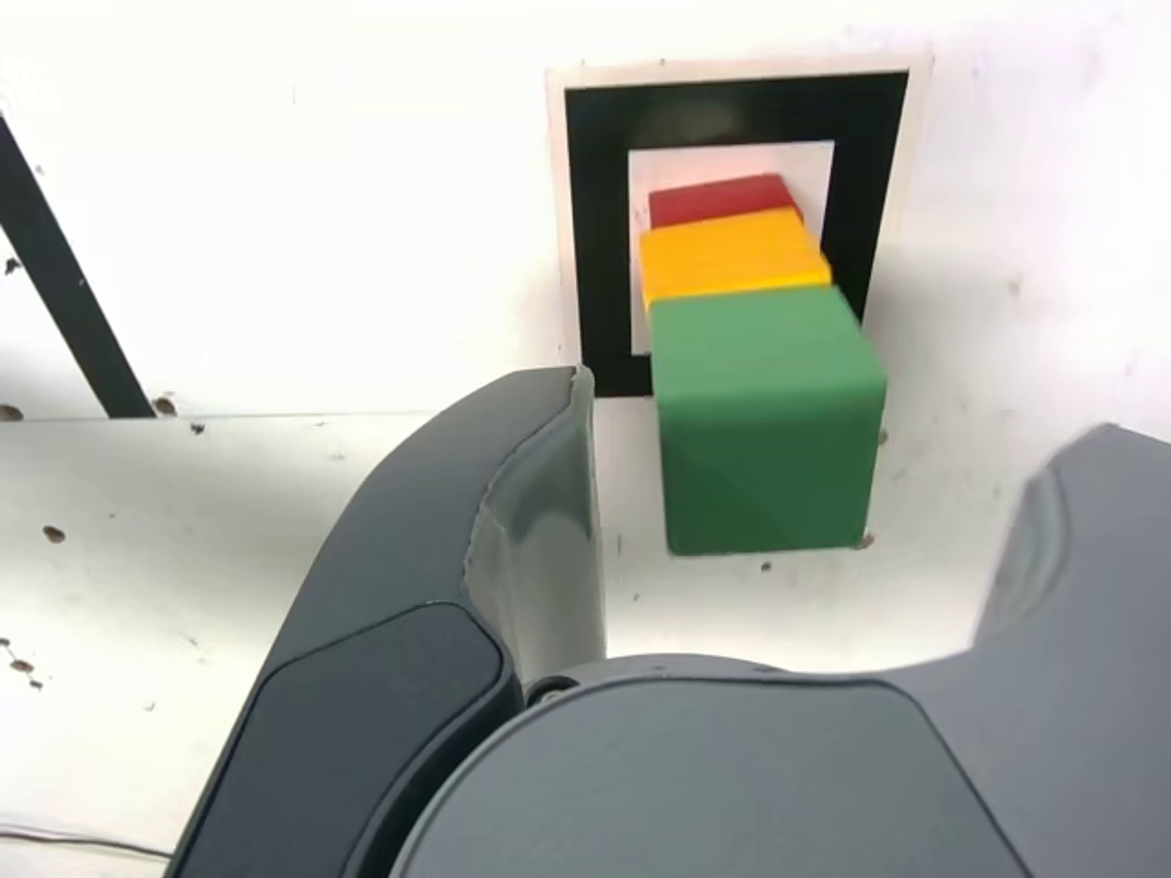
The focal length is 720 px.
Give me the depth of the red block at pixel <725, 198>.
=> 213 mm.
